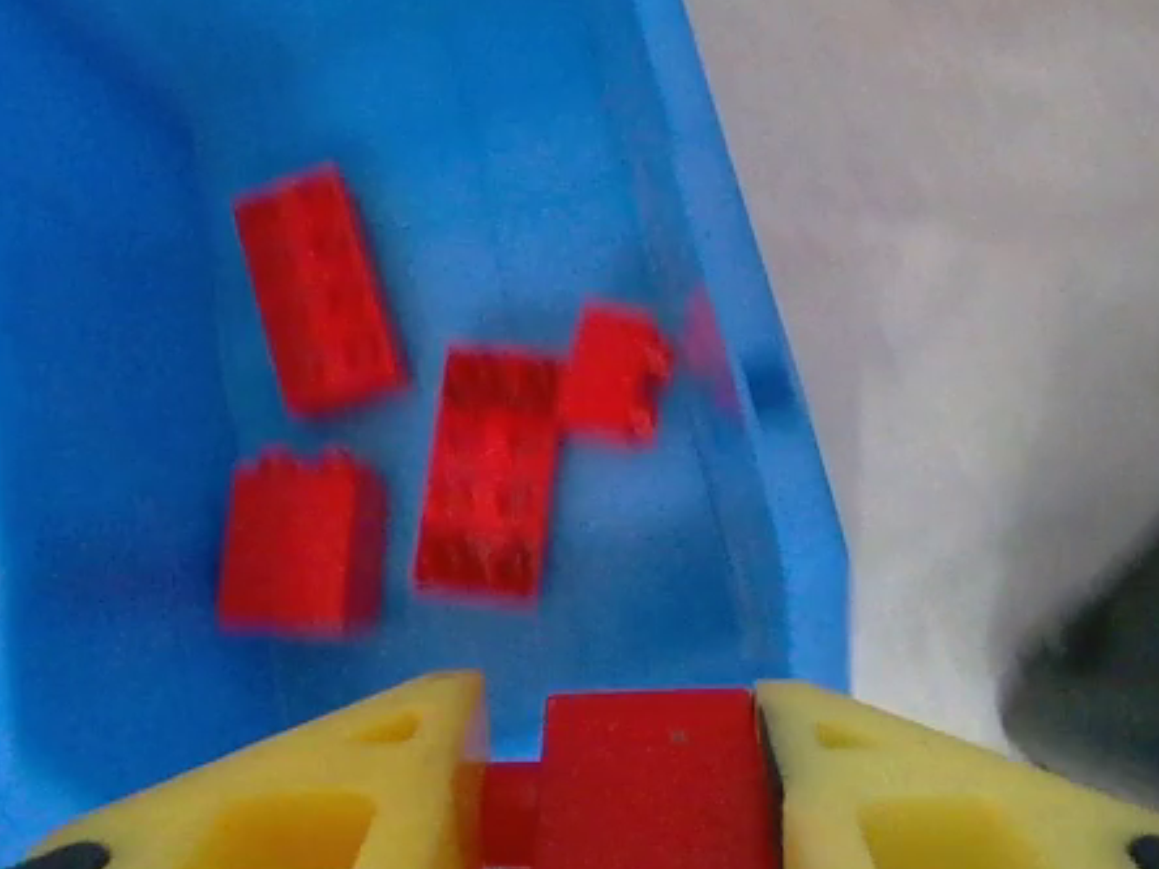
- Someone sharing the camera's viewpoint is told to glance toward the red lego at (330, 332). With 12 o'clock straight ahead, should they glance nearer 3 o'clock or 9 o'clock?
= 9 o'clock
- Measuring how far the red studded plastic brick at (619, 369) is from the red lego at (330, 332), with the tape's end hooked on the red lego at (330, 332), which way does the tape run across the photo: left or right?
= right
